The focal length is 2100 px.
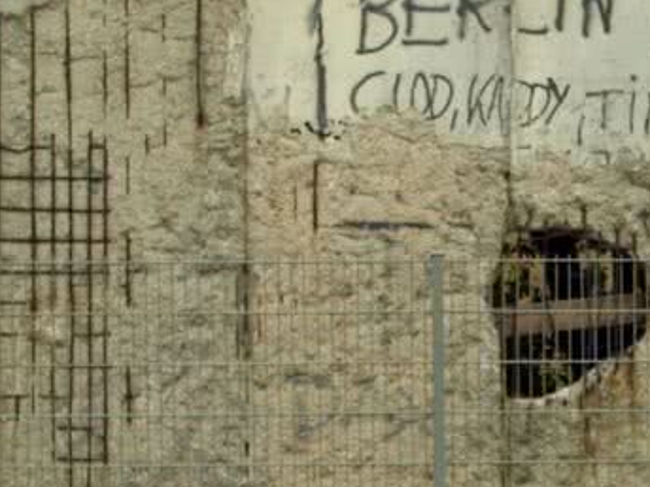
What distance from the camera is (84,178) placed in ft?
26.1

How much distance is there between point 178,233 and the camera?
796cm

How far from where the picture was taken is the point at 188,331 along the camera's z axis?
7.89 m

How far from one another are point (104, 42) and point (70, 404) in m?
1.36

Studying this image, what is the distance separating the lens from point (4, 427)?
7.89m

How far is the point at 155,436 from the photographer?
7.70 meters

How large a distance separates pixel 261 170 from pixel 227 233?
268 mm

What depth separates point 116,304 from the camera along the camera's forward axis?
7.95 meters

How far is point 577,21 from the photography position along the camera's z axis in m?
7.98

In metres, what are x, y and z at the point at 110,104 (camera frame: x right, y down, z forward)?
(-0.80, -0.52, 7.96)

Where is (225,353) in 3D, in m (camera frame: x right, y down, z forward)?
(-0.37, 0.41, 7.88)

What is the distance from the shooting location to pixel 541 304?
25.0 ft

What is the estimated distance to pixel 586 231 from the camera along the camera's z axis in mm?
8012

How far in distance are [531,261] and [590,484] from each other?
0.92 m

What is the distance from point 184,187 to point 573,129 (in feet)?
4.90

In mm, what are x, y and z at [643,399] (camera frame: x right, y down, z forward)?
(1189, 584, 7816)

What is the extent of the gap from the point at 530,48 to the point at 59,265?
1.95m

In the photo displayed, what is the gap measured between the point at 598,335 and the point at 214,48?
5.89 feet
